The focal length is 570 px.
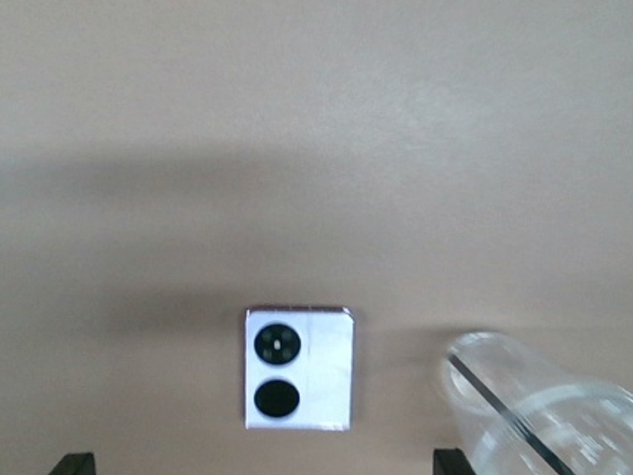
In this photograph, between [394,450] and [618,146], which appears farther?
[394,450]

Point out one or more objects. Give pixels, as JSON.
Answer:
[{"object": "clear plastic cup", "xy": [567, 449]}]

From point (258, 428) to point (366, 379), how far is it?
0.087 meters

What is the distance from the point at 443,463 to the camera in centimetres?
13.9

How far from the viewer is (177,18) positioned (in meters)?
0.368

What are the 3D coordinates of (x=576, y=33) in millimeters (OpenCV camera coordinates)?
(168, -133, 376)

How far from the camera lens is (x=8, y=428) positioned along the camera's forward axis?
16.13 inches

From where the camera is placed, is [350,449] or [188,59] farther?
[350,449]

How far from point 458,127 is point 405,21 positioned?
0.077 meters

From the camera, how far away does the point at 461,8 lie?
1.219 feet

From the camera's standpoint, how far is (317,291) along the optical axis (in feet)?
1.314

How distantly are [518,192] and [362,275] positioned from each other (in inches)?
4.73

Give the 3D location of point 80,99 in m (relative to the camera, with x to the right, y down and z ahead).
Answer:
(-0.156, -0.091, 0.374)

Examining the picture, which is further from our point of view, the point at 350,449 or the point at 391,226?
the point at 350,449

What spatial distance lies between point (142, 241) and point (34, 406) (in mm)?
149

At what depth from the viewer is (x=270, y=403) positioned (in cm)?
39.7

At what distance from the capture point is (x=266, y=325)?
0.393 m

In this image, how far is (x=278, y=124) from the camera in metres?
0.380
